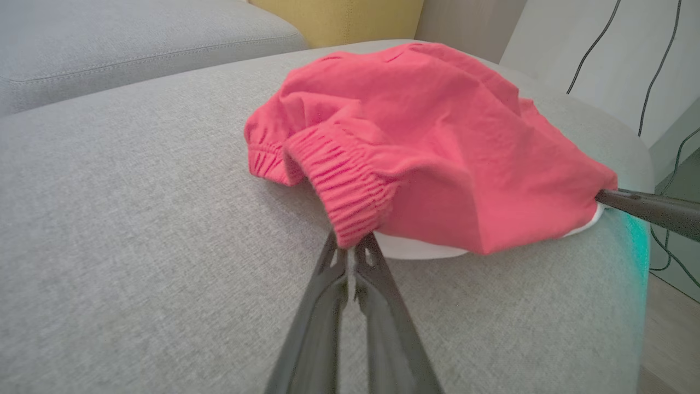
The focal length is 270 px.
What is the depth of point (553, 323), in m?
0.14
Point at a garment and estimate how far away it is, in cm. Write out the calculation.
Position in the image: (437, 136)
Edges: (305, 65), (522, 245)
Span in the image = √((522 - 305)² + (245 - 65)²) = 282 px
Real span ≈ 16.2 cm
Distance from the camera = focal length × real span / span in the image = 270 × 16.2 / 282 = 15.5 cm
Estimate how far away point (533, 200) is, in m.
0.18
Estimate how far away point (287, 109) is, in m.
0.14
